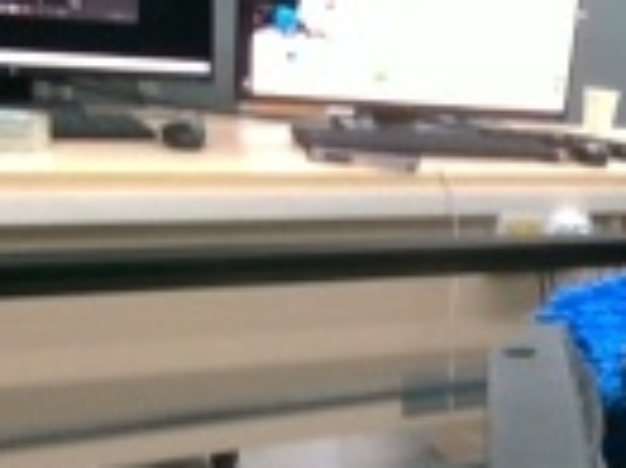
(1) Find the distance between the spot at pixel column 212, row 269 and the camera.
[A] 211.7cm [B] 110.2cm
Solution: [B]
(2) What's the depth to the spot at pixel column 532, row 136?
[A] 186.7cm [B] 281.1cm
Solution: [A]
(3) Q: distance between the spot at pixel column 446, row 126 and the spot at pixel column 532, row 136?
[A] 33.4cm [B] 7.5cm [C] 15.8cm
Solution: [C]
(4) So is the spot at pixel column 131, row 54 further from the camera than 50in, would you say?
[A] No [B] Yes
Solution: [B]
